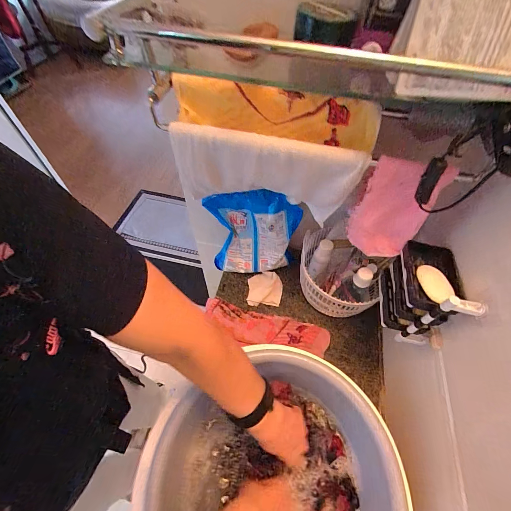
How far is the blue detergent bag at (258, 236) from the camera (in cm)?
68.3
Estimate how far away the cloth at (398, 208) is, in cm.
45.9
